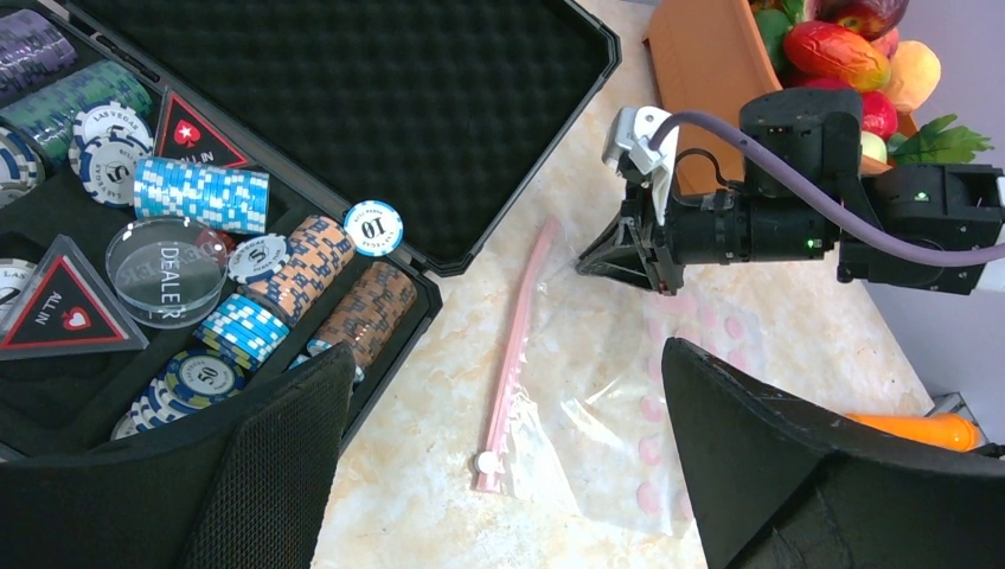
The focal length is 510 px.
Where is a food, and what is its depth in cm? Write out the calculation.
Position in the image: (829, 50)
Edges: (785, 37), (889, 71)
Size in the image = sqrt((889 - 785)^2 + (71 - 37)^2) = 109 px
Physical size: about 10.7 cm
Depth = focal length * physical size / size in the image = 510 * 10.7 / 109 = 50.1 cm
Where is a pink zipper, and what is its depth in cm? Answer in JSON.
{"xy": [490, 456], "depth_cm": 38.7}
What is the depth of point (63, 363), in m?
0.26
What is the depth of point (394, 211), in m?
0.36
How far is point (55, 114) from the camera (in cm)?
27.9
